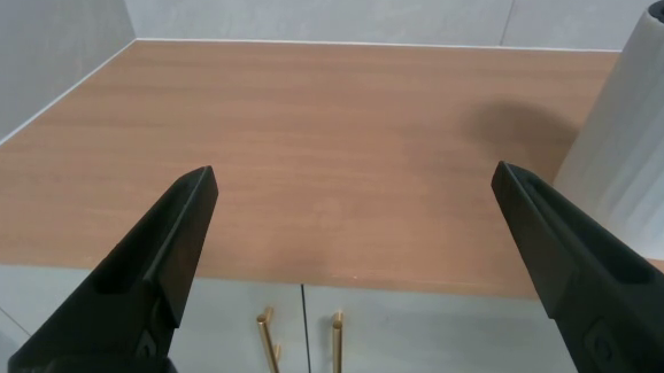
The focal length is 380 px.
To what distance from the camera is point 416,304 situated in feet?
1.264

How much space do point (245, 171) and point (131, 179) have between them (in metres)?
0.137

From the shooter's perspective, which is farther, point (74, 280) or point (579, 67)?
point (579, 67)

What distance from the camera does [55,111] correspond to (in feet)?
1.894

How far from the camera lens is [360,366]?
1.663 feet

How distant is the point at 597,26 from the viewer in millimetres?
777

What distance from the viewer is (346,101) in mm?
619

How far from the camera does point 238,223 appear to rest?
39.9 centimetres

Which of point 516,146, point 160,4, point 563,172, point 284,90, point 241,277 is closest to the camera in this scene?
point 241,277

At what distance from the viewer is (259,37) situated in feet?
2.721

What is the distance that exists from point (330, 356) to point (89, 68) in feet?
2.191

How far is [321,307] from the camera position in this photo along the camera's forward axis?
15.61 inches

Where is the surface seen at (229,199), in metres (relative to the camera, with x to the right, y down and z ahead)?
(-0.118, 0.015, 0.429)

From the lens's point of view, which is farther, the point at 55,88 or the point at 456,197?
the point at 55,88

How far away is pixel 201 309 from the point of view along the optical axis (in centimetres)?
41.0

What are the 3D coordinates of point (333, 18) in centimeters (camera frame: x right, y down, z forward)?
(0.3, -35.4, 79.4)

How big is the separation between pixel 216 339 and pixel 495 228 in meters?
0.357

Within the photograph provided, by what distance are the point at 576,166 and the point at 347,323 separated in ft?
0.998

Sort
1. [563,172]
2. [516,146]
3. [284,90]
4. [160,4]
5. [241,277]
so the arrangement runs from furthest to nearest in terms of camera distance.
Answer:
[160,4] → [284,90] → [516,146] → [563,172] → [241,277]

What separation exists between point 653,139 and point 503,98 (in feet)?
1.088

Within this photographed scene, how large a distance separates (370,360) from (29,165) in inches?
20.09

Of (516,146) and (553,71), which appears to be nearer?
(516,146)

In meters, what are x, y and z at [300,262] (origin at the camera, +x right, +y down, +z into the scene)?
(-0.031, 0.074, 0.361)
